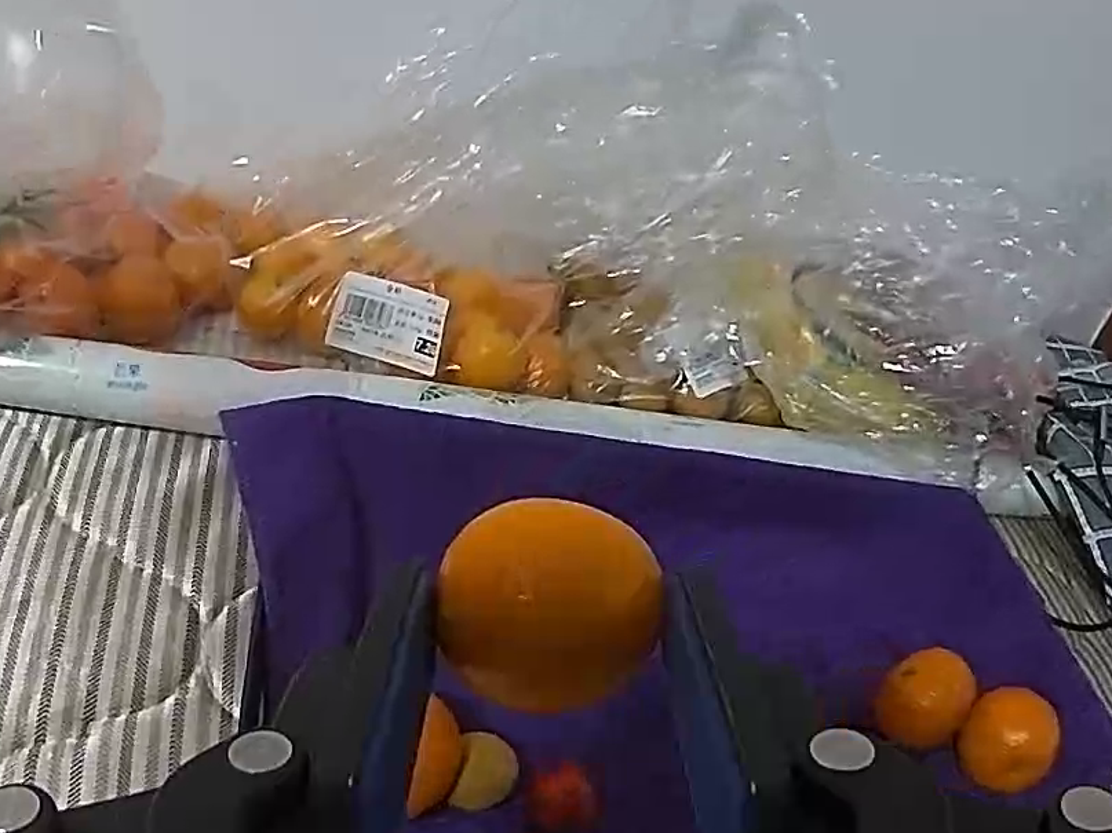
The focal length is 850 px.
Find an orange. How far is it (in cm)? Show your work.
Pixel: (551, 605)
Opposite edges: (437, 605), (664, 605)
Size in pixels = 664 - 437 = 227 px
Physical size ≈ 3.2 cm
Distance = focal length · physical size / size in pixels = 850 · 3.2 / 227 = 12.0 cm
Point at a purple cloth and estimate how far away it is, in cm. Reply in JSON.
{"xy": [838, 536], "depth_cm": 37.7}
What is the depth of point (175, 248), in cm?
38.9
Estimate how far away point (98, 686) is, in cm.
23.9
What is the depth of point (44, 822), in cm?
6.3
